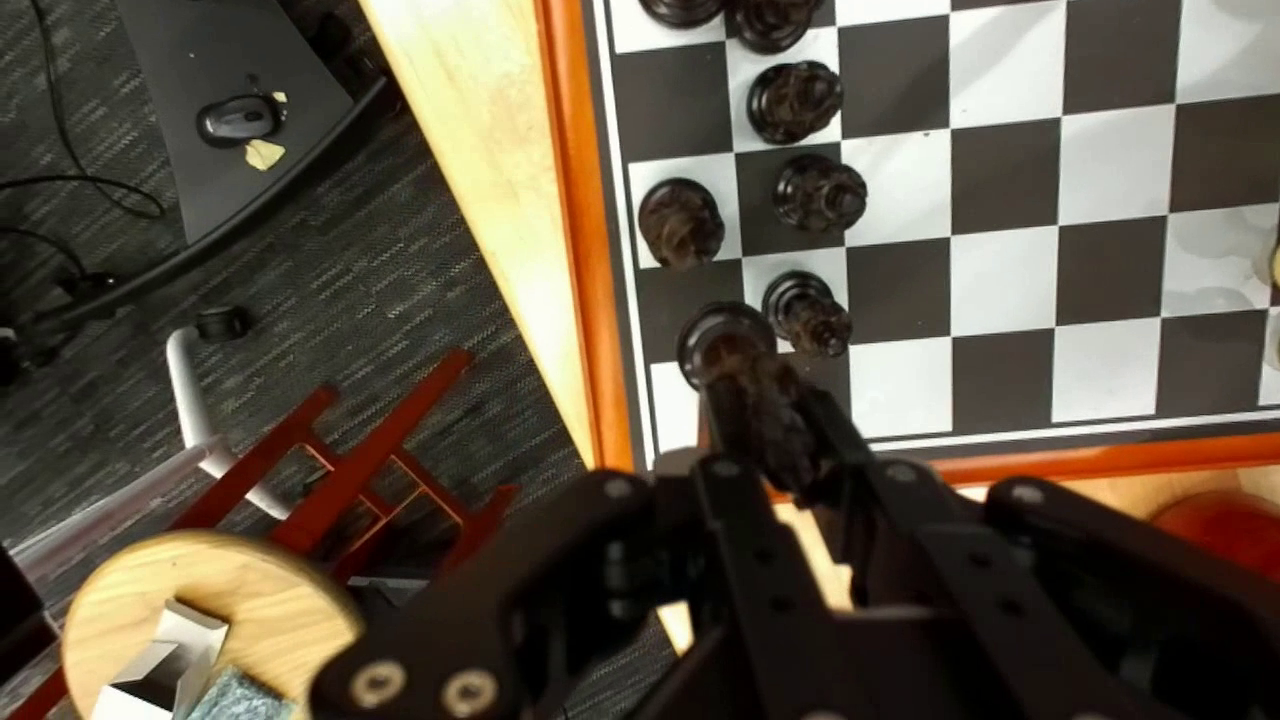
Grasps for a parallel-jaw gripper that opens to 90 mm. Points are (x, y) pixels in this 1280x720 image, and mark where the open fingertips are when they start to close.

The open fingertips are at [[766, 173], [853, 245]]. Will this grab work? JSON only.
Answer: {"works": true}

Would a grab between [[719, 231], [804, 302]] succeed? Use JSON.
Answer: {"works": false, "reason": "misses"}

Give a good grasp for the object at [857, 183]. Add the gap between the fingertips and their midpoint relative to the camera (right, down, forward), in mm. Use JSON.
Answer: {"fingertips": [[814, 244], [828, 146]], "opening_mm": 32, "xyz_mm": [60, -55, 245]}

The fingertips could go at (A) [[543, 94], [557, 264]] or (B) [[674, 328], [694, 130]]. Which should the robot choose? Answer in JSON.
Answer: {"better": "B", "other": "misses"}

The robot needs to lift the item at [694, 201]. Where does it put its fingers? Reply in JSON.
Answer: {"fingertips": [[614, 242], [751, 219]]}

